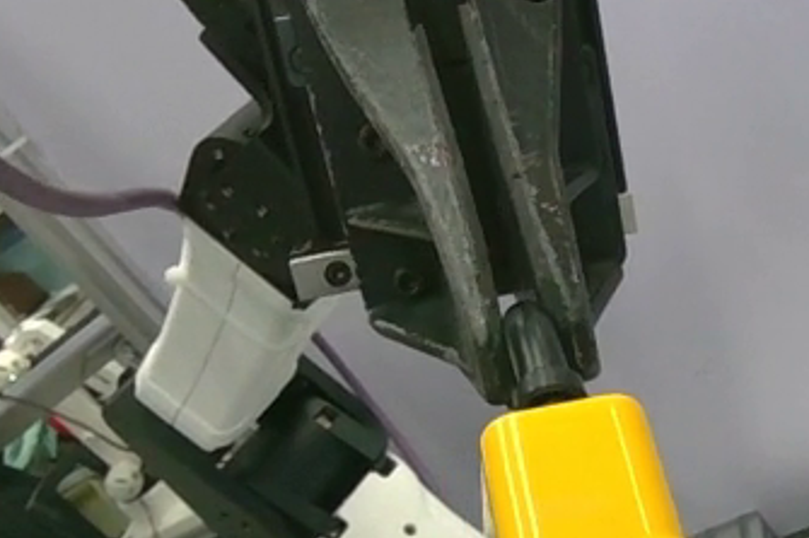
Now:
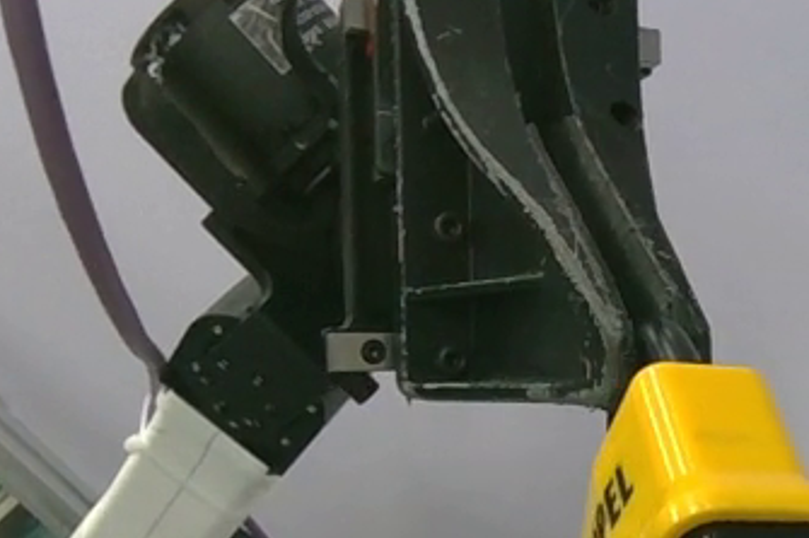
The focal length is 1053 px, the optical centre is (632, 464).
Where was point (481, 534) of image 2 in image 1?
hidden
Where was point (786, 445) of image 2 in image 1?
moved
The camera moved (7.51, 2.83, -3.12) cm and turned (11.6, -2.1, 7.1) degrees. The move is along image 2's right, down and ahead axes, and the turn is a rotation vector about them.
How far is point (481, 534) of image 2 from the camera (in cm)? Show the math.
Match in image 1: hidden, so can't triangulate
Estimated depth ≈ 81.5 cm
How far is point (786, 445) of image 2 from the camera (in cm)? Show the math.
Match in image 1: it moved, so can't triangulate
Estimated depth ≈ 15.8 cm
